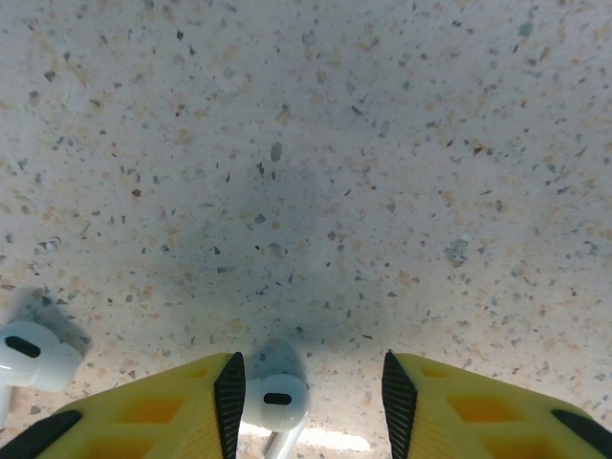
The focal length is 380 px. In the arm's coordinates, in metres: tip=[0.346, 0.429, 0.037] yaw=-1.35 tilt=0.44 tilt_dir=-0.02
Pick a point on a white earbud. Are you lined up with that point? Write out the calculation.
White earbud: at (41, 362)
Spot straight below the gripper: (305, 344)
Offset right in the image ≈ -0.069 m
Offset up in the image ≈ 0.002 m
Image right, in the arm's axes = (cos(yaw), sin(yaw)) = (cos(-1.35), sin(-1.35)) = (0.219, -0.976)
Image up, in the arm's axes = (-sin(yaw), cos(yaw)) = (0.976, 0.219)
Move = offset right * image right + offset up * image up = -0.069 * (0.219, -0.976) + 0.002 * (0.976, 0.219) = (-0.013, 0.068) m
Goal = tip + move = (0.346, 0.429) + (-0.013, 0.068) = (0.333, 0.497) m
Length of the move = sqrt((-0.013)^2 + 0.068^2) = 0.069 m
Lined up (within 0.02 m)? 0.069 >= 0.02, so no
